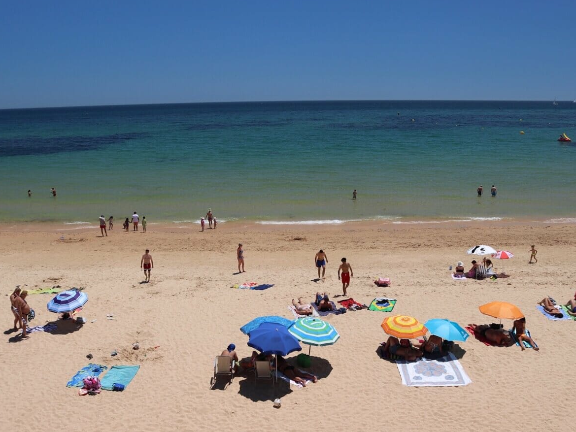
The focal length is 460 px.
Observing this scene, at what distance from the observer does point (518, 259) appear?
17.5 meters

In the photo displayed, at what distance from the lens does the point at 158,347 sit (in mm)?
10832

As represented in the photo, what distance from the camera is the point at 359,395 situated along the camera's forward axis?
9018mm

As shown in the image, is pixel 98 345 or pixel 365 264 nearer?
pixel 98 345

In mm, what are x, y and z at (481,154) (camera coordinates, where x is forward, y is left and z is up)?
(48441, -20375, 6425)

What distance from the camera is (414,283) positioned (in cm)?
1484

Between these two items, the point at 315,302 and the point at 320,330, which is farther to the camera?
the point at 315,302

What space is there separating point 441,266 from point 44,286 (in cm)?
1363

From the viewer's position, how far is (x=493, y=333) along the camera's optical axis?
10.9m

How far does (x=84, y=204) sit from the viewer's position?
3027 cm

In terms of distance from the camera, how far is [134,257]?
18.8m

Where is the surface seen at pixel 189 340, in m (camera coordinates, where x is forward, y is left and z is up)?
(11.13, 2.40, -3.03)

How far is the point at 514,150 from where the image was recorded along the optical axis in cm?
5153

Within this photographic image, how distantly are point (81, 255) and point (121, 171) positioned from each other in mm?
23831

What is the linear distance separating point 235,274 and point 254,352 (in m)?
6.56

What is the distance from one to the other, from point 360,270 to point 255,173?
2446cm

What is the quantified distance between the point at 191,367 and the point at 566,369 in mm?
8051

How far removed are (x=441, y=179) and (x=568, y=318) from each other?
25447 millimetres

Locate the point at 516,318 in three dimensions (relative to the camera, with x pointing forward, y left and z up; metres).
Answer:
(10.59, -5.26, -2.36)

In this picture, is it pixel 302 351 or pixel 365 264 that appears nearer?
pixel 302 351

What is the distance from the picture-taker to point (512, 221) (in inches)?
1003

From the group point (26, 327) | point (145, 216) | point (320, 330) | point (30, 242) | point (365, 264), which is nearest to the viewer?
point (320, 330)

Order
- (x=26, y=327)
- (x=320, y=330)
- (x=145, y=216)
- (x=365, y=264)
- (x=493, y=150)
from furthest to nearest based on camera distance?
(x=493, y=150), (x=145, y=216), (x=365, y=264), (x=26, y=327), (x=320, y=330)
